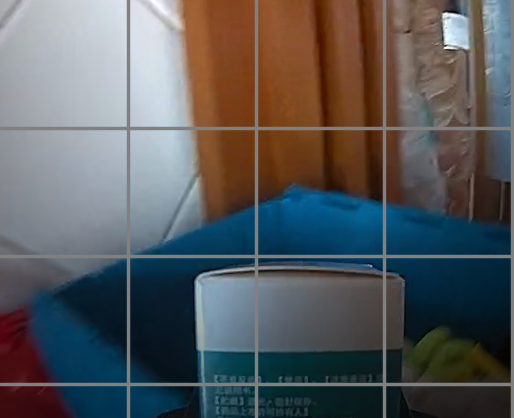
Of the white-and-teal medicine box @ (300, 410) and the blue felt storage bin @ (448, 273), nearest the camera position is the white-and-teal medicine box.
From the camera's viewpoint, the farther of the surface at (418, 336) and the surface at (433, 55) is the surface at (433, 55).
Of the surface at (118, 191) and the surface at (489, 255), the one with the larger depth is the surface at (118, 191).
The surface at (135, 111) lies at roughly 701 mm from the camera.
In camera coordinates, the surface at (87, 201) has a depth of 664 mm.
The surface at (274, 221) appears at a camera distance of 667 mm.
